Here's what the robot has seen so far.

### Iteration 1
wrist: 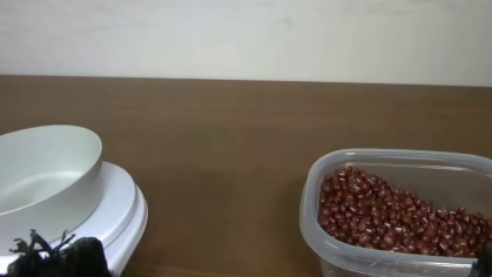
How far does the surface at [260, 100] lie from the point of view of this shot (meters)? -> 0.577
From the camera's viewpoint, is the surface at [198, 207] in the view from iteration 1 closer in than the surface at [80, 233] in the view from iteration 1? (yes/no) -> No

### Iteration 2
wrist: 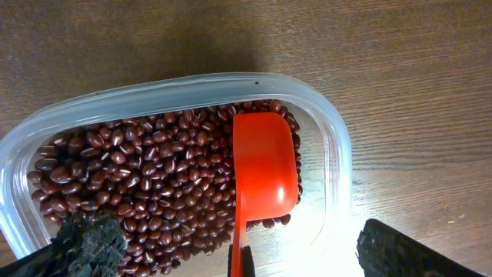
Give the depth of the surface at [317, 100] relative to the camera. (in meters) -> 0.109
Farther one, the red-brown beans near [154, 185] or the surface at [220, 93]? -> red-brown beans near [154, 185]

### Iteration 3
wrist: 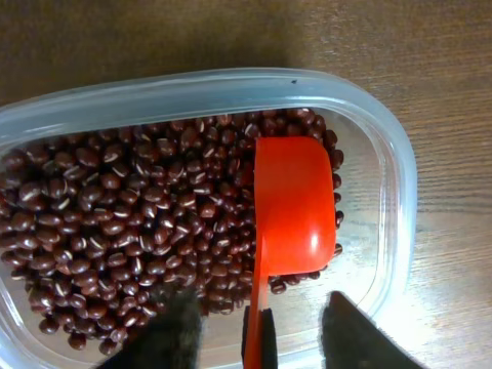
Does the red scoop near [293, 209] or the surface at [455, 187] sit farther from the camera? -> surface at [455, 187]
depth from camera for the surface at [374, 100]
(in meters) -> 0.104
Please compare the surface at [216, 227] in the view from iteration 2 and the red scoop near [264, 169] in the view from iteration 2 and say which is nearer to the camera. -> red scoop near [264, 169] in the view from iteration 2
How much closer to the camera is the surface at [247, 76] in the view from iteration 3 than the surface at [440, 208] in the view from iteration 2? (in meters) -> 0.134
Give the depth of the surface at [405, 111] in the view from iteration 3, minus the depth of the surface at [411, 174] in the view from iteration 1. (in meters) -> -0.121
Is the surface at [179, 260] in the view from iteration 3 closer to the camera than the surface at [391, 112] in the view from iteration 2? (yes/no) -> Yes
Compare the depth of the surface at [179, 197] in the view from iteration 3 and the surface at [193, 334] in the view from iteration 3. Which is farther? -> surface at [179, 197] in the view from iteration 3
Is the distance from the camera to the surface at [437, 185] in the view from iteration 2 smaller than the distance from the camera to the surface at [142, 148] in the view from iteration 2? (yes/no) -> No
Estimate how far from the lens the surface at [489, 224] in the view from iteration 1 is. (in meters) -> 0.270
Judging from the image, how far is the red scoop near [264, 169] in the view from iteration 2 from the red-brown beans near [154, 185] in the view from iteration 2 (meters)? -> 0.060
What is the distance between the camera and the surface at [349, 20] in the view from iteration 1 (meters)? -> 0.557
